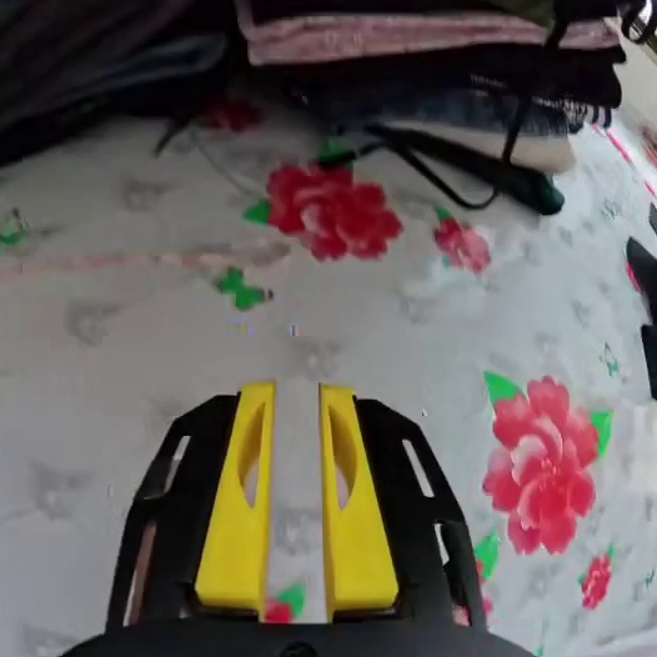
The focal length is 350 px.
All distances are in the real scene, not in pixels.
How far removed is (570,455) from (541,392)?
105mm

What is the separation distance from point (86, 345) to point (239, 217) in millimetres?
221

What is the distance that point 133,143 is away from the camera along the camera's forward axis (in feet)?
1.327

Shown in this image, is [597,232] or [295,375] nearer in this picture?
[295,375]

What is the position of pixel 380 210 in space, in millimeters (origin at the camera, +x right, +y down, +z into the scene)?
(70, -161, 469)

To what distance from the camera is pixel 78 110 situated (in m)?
0.355

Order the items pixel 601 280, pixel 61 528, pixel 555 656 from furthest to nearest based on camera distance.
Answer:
pixel 601 280, pixel 555 656, pixel 61 528

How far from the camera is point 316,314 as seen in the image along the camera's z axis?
384 millimetres

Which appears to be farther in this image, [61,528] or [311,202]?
[311,202]

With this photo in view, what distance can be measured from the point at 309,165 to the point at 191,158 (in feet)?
0.511

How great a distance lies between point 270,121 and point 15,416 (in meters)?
0.500

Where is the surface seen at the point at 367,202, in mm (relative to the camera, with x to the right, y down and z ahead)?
(54, -171, 467)

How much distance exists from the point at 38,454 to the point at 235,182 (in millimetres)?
377

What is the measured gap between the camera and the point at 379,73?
0.365 m

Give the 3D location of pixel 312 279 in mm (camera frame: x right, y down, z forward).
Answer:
(-17, -56, 399)

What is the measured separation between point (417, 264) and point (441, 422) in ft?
0.665

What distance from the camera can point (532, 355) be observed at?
461 millimetres

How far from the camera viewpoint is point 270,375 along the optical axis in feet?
1.126

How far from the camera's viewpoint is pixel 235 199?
16.16 inches

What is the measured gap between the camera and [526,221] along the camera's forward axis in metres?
0.575

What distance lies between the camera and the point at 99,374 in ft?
0.966

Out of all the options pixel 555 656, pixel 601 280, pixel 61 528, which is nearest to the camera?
pixel 61 528

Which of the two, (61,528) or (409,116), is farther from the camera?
(409,116)
